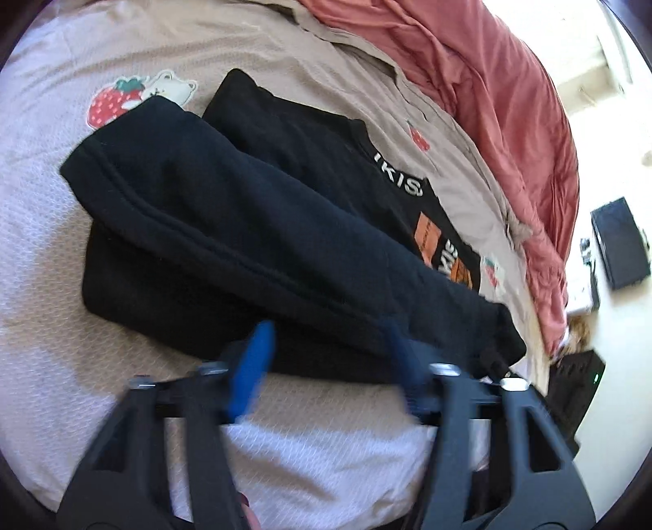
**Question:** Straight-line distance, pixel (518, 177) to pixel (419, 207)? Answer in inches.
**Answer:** 21.8 in.

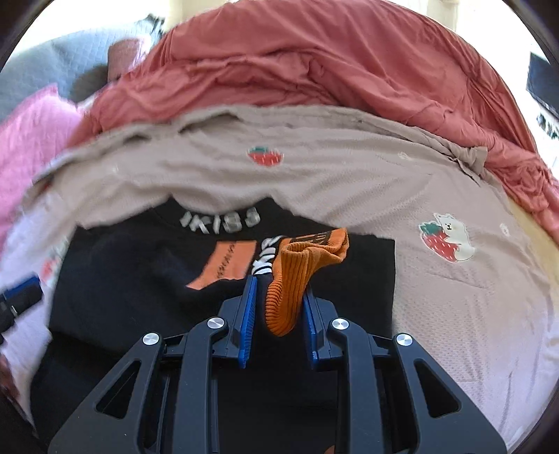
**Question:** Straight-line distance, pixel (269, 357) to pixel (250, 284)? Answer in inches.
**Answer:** 2.8 in.

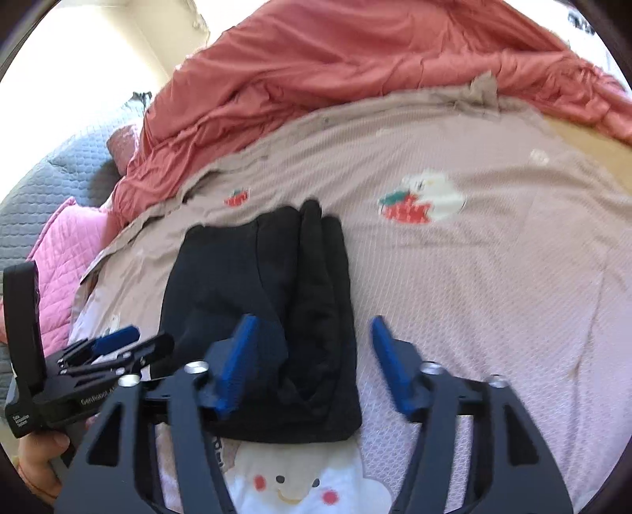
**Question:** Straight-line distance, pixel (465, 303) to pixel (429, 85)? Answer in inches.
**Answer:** 17.5 in.

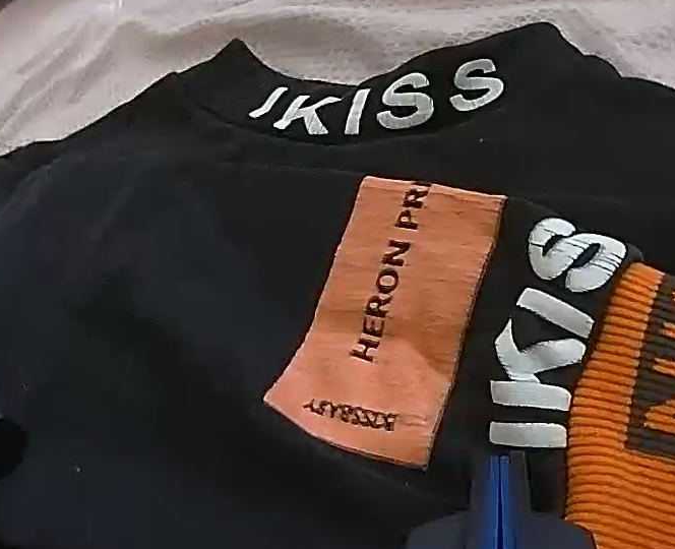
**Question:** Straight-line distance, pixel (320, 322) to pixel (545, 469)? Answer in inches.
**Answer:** 2.6 in.

